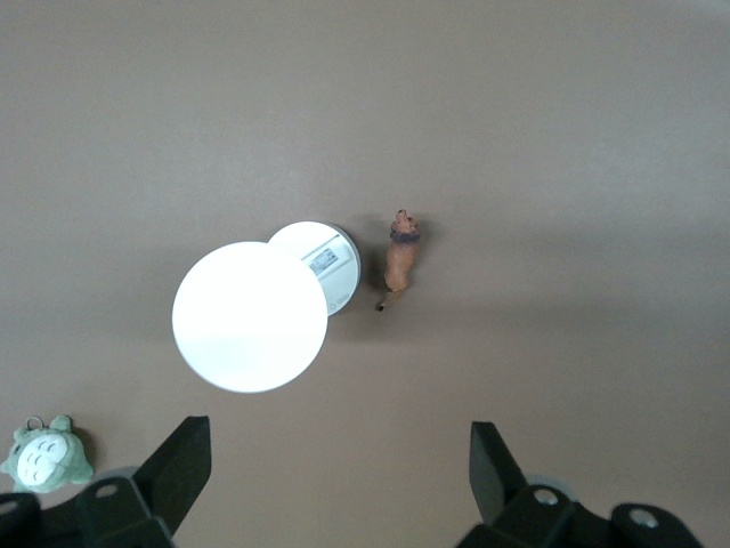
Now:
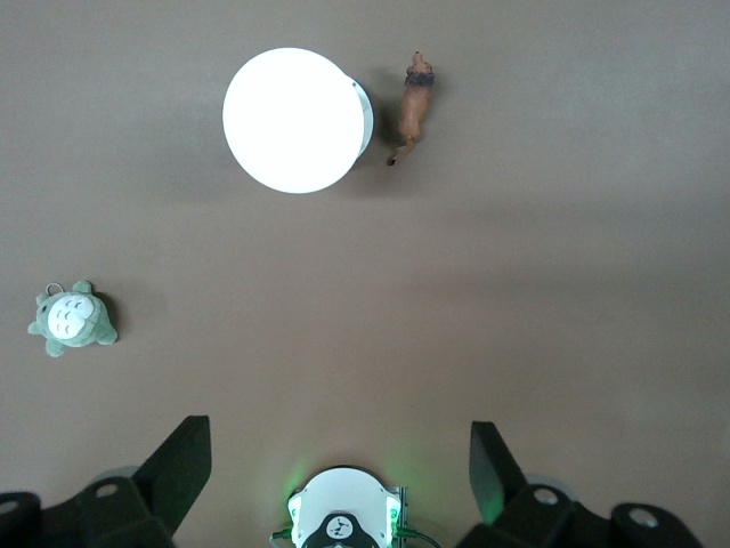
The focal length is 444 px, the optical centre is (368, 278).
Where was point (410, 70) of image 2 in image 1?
[393, 227]
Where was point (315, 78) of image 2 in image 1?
[272, 274]
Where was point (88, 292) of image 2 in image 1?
[65, 430]
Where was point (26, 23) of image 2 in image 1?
[31, 175]
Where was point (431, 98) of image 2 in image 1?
[419, 249]
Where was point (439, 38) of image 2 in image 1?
[429, 186]
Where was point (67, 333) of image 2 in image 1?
[35, 480]
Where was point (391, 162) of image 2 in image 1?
[380, 308]
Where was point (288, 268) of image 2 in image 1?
[271, 412]
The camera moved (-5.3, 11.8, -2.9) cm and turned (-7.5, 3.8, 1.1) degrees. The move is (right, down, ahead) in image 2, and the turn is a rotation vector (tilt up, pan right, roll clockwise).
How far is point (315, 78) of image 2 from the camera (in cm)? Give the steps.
In image 1: (272, 274)
Lens distortion: small
Without the rotation = (272, 274) rotated by (7.5, -3.8, -1.1) degrees = (239, 217)
Disparity in y = 217 − 78 = 139 px
Pixels from centre = 217 − 278 = -61 px
Depth = (focal length × move down − pixels from centre × move ahead) / disparity = (444 × 11.8 − (-61) × (-2.9)) / 139 = (5239.2 − 176.9) / 139 = 5062.3 / 139 = 36.4 cm
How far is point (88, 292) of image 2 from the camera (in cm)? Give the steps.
In image 1: (65, 430)
Lens distortion: small
Without the rotation = (65, 430) rotated by (7.5, -3.8, -1.1) degrees = (35, 379)
Disparity in y = 379 − 292 = 87 px
Pixels from centre = 379 − 278 = 101 px
Depth = (focal length × move down − pixels from centre × move ahead) / disparity = (444 × 11.8 − 101 × (-2.9)) / 87 = (5239.2 − (-292.9)) / 87 = 5532.1 / 87 = 63.6 cm
